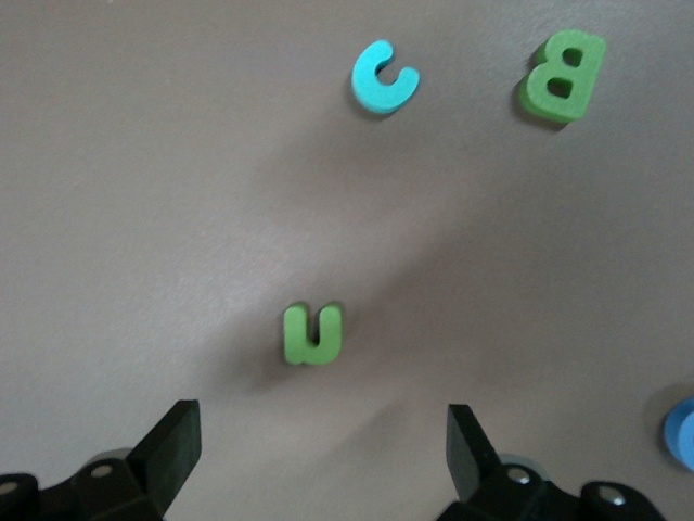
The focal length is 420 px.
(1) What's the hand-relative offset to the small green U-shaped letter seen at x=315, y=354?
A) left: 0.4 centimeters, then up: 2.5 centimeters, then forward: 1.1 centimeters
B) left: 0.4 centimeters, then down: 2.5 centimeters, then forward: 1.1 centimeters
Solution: A)
